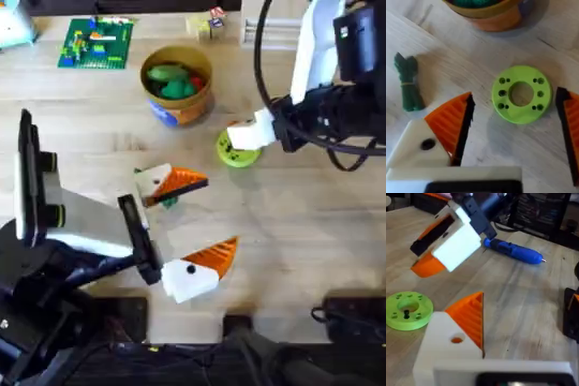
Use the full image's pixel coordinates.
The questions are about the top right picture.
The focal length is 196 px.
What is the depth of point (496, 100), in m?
0.308
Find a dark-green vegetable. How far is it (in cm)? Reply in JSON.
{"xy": [408, 81], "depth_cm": 33.7}
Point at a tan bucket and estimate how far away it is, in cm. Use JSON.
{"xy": [496, 21], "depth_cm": 28.6}
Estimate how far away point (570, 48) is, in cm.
32.8
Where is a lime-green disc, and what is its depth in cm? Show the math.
Pixel: (521, 94)
Edges: (502, 117), (540, 72)
Apparent size = sqrt((540 - 502)^2 + (117 - 72)^2) = 59 px
True size ≈ 9.2 cm
Depth = focal length * true size / apparent size = 196 * 9.2 / 59 = 30.6 cm
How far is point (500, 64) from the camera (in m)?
0.341
